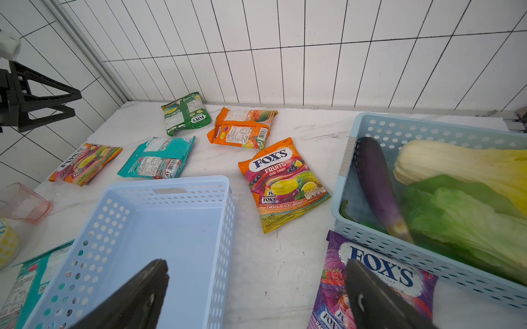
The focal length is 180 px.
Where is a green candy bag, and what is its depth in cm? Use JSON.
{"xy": [185, 112], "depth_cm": 58.4}
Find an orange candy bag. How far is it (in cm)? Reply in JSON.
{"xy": [242, 127], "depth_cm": 47.6}
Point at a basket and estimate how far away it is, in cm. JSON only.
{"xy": [169, 220], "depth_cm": 38.0}
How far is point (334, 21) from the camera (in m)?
0.379
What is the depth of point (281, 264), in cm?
29.7
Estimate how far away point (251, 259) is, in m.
0.310
